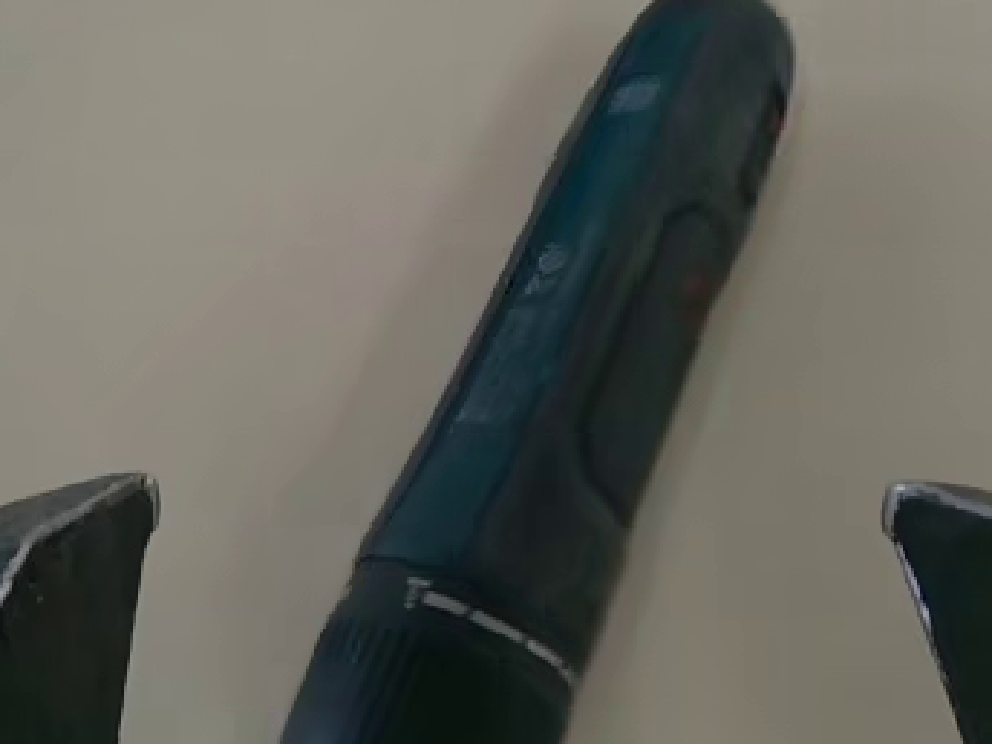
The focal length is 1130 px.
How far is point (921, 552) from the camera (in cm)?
9.6
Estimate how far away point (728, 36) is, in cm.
20.3
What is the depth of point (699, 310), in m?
0.182
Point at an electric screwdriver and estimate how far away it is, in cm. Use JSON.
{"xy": [448, 661], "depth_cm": 14.2}
